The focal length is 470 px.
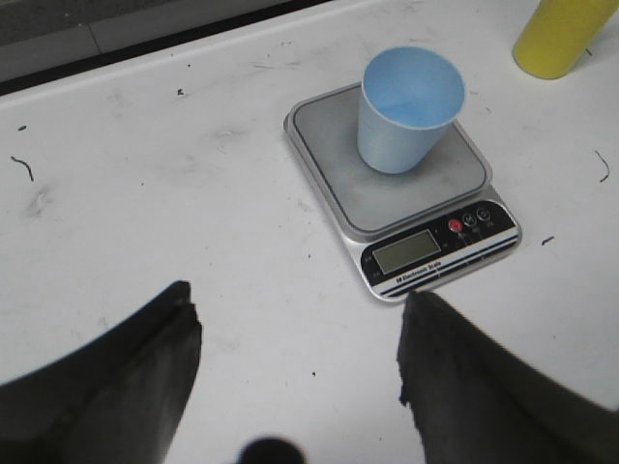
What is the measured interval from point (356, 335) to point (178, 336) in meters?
0.290

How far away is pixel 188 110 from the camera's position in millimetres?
465

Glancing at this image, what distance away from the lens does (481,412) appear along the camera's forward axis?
81 millimetres

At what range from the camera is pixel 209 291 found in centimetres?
38.5

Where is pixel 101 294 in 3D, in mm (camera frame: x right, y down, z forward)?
(-166, 66, 378)

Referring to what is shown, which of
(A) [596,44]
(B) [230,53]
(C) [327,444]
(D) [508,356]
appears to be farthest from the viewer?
(A) [596,44]

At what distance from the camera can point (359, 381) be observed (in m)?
0.361

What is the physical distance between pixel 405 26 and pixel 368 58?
0.219ft

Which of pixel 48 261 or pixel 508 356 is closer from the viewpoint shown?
pixel 508 356

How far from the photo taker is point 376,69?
35.5 centimetres

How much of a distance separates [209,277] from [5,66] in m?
0.281

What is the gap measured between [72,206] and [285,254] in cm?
18.9

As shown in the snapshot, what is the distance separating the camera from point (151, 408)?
0.295 feet

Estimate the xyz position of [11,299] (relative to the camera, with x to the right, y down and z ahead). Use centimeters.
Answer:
(-23.2, 6.9, 37.2)

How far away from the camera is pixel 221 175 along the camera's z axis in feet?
1.425

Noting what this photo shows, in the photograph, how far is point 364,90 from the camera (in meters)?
0.331

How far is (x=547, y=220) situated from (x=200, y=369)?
328 mm

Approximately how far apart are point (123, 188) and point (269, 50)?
21.2 centimetres

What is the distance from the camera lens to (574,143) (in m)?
0.478

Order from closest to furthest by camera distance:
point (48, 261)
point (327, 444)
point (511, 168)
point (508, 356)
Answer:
point (508, 356) < point (327, 444) < point (48, 261) < point (511, 168)

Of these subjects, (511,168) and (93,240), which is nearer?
(93,240)

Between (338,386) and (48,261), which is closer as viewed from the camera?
(338,386)

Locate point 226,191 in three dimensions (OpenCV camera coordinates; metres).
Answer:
(-0.075, -0.017, 0.428)
